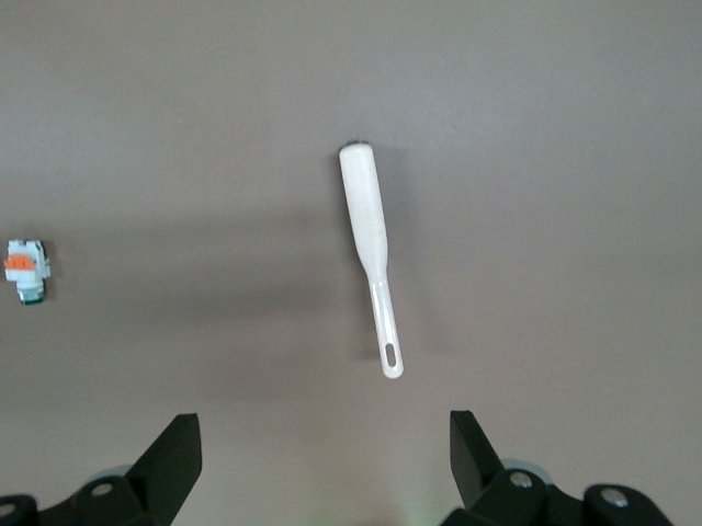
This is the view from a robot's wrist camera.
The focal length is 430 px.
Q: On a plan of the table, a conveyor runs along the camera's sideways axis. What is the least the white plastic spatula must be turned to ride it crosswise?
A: 14°
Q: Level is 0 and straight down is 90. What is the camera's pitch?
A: 76°
